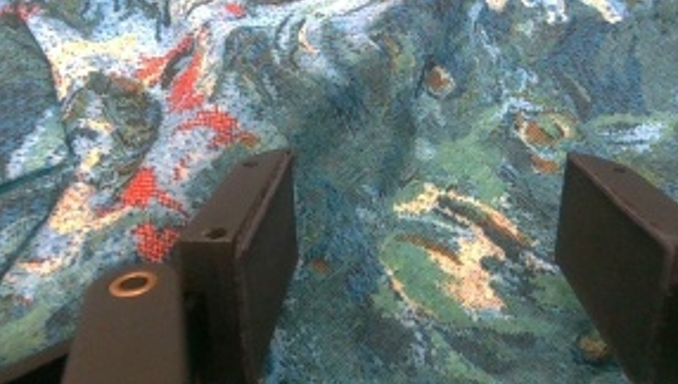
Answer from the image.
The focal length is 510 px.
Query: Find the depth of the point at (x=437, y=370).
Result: 9.8 cm.
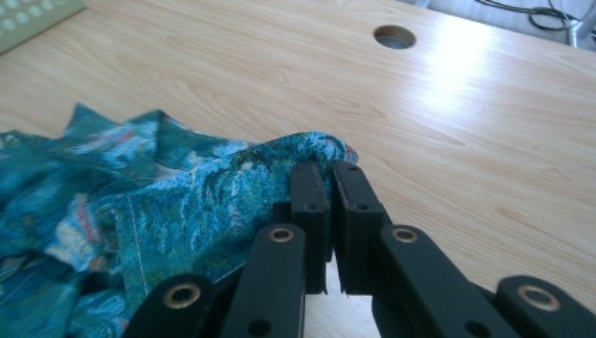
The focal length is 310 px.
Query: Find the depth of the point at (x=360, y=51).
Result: 33.8 cm.
